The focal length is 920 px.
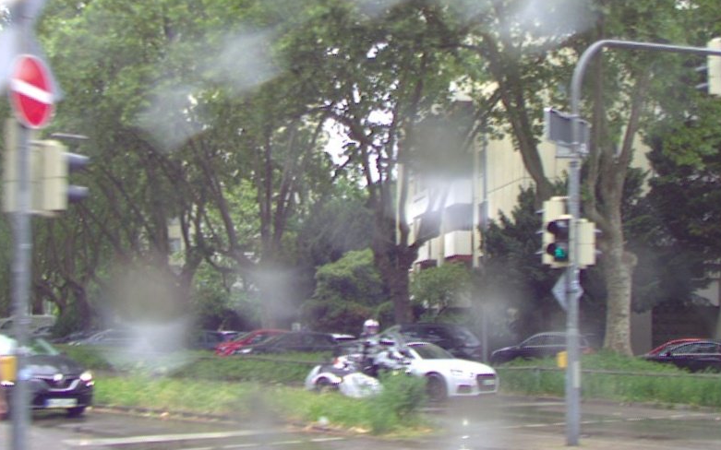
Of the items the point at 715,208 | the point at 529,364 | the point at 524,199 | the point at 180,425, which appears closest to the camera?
the point at 180,425

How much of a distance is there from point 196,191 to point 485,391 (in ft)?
79.6

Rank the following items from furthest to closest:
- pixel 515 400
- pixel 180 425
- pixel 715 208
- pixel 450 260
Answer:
pixel 450 260, pixel 715 208, pixel 515 400, pixel 180 425

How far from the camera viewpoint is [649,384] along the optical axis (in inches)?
817

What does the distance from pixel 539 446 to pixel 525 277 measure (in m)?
27.3

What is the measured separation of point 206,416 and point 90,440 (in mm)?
3711

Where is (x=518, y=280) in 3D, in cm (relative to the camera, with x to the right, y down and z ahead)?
(651, 230, 3945)

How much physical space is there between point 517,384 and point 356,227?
144 ft

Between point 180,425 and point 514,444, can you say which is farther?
point 180,425

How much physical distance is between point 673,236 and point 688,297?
8.48 feet

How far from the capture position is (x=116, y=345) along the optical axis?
38.8 meters

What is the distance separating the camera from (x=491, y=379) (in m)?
20.7

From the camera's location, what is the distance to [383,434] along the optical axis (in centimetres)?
1247

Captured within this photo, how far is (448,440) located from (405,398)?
89.3 inches

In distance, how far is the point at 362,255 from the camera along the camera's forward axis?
63893mm

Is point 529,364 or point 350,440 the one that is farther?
point 529,364

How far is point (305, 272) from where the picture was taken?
64510 mm

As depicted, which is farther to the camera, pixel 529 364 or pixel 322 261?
pixel 322 261

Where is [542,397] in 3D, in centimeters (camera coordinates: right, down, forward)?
(422, 393, 2193)

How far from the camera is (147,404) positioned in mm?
15785

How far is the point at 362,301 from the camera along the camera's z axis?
59513 mm

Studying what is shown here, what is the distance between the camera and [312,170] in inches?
1727

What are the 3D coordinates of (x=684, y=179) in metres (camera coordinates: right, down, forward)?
(12.44, -1.58, 37.82)
